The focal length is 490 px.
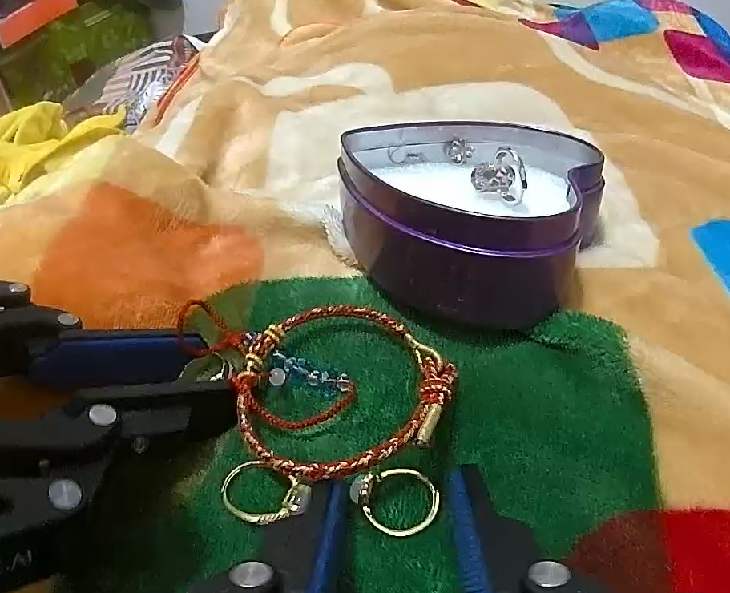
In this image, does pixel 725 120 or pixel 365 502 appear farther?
pixel 725 120

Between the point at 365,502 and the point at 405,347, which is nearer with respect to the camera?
the point at 365,502

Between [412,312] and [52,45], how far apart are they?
1.66 m

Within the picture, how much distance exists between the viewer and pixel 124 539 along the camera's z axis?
0.338 feet

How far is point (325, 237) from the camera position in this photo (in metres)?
0.19

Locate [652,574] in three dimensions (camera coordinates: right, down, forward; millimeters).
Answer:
(63, 59, 82)

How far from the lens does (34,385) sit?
0.12 meters

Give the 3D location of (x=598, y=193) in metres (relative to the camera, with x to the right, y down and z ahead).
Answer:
(0.081, -0.038, 0.159)

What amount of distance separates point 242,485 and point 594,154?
16.5 cm

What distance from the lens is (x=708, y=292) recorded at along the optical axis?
0.14 meters

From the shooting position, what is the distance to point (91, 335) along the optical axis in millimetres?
130

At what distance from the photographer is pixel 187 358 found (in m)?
0.15

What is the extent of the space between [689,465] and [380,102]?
0.812 ft

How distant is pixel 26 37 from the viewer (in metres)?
1.14

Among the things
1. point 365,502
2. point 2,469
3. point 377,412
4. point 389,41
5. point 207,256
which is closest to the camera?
point 2,469

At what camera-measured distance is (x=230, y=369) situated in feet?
0.47

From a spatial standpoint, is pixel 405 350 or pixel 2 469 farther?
pixel 405 350

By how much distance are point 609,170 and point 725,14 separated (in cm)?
136.1

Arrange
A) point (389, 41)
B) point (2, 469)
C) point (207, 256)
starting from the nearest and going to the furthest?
point (2, 469) → point (207, 256) → point (389, 41)

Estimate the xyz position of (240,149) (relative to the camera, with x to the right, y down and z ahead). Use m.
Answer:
(-0.067, -0.080, 0.255)

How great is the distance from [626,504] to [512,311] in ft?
0.20

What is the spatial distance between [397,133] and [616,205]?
96 millimetres

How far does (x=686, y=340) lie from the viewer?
12.5 cm
